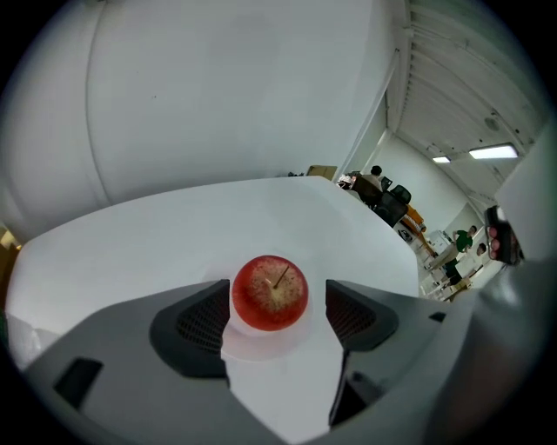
the apple at (x=270, y=291) depth from viewpoint (inches): 4.3
the apple at (x=270, y=291) / the spot at pixel (x=270, y=299) distance (inches): 0.3
camera depth of the spot at pixel (x=381, y=162) (inches): 142.3
